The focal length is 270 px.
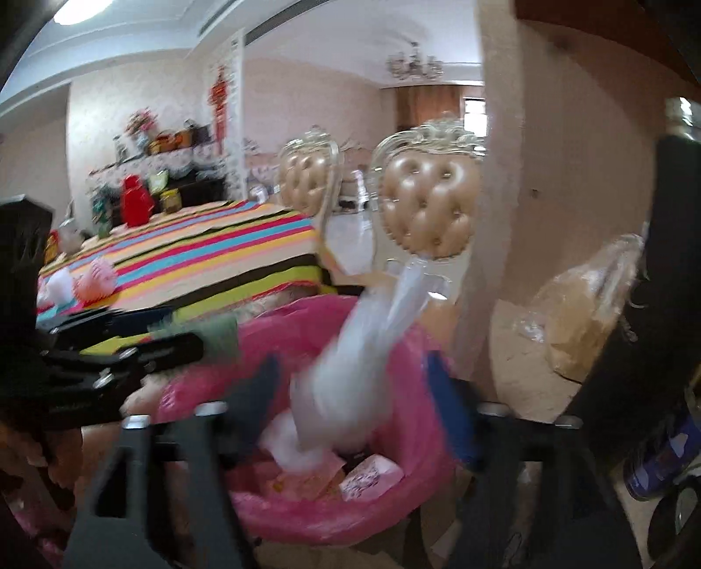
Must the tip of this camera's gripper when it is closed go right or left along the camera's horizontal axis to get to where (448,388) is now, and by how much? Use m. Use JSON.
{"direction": "right", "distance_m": 0.035}

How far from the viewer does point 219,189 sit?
2.598 m

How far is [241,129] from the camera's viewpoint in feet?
7.102

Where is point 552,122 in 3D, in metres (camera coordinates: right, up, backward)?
(0.204, 0.171, -0.178)

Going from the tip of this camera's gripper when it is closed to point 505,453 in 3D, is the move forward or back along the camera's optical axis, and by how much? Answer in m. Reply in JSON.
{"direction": "back", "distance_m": 0.073}

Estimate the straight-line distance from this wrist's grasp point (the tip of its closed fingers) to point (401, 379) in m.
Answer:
0.136

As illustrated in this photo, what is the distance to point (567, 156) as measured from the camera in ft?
0.597

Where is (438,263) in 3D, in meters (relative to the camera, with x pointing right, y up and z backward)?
(0.296, 0.090, -0.901)

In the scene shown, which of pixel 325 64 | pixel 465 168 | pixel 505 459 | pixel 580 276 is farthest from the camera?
pixel 325 64

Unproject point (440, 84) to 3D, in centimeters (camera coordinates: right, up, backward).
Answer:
(173.8, 404.7, -398.5)

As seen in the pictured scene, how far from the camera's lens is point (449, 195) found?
0.787m

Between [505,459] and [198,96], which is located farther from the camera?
[198,96]

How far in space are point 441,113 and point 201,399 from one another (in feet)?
18.884

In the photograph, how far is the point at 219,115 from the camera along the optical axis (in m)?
2.233

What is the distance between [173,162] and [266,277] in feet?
9.277

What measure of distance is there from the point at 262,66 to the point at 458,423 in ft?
14.261

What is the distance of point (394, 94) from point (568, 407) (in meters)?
6.320

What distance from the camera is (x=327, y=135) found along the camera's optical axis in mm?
1248

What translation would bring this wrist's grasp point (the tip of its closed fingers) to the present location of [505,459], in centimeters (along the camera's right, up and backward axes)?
(4.1, -1.0, 7.5)

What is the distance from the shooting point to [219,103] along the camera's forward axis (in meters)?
2.154

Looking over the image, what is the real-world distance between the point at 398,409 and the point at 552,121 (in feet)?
1.102

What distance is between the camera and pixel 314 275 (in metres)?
0.442

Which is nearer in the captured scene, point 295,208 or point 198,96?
point 295,208

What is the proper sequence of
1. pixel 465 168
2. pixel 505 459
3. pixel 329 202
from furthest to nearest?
pixel 329 202, pixel 465 168, pixel 505 459

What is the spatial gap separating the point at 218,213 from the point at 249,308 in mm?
724

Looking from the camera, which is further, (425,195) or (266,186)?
(266,186)

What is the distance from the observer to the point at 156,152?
2.015 metres
